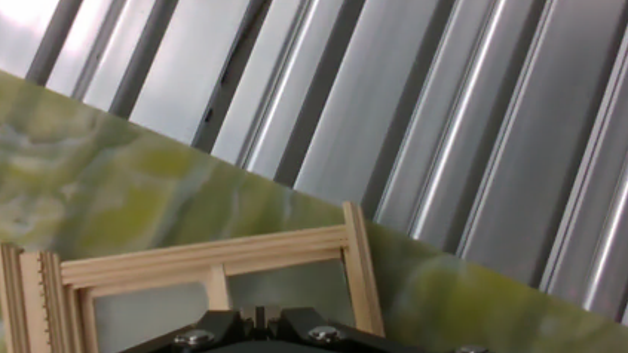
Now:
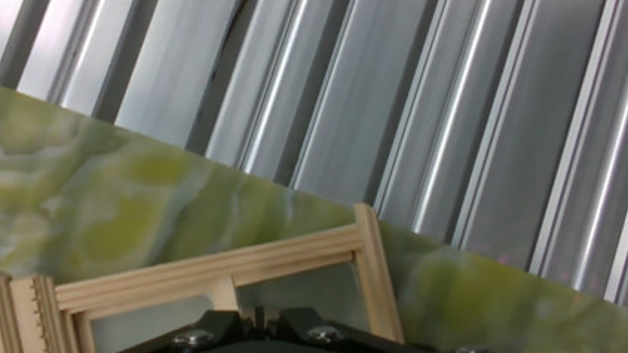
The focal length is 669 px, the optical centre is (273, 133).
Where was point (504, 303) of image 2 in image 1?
[504, 317]
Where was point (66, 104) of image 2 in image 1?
[87, 100]
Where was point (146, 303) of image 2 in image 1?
[143, 285]
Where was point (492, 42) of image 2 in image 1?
[500, 54]
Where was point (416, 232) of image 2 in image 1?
[415, 238]
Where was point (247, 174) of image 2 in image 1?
[248, 172]
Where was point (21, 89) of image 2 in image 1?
[49, 86]
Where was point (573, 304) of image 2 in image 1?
[582, 324]
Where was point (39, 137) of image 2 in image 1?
[61, 128]
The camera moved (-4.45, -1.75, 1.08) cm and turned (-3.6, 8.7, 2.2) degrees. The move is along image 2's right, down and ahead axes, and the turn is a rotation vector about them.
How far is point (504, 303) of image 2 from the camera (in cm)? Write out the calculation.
In image 1: (504, 317)
Lens distortion: small
With the camera's turn undone = (504, 317) rotated by (3.6, -8.7, -2.2) degrees = (398, 260)
Parallax in x = 398 - 504 = -106 px
Pixels from centre = 398 - 273 = 125 px
Depth = (focal length · move right - pixels from centre · move ahead) / parallax = (669 · (-4.45) - 125 · 1.08) / (-106) = (-2977.05 - 135) / (-106) = -3112.05 / (-106) = 29.4 cm
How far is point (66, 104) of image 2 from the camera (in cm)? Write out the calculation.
In image 1: (87, 100)
Lens distortion: small
With the camera's turn undone = (87, 100) rotated by (3.6, -8.7, -2.2) degrees = (-32, 64)
Parallax in x = -32 - 66 = -98 px
Pixels from centre = -32 - 273 = -305 px
Depth = (focal length · move right - pixels from centre · move ahead) / parallax = (669 · (-4.45) - (-305) · 1.08) / (-98) = (-2977.05 - (-329.4)) / (-98) = -2647.65 / (-98) = 27.0 cm
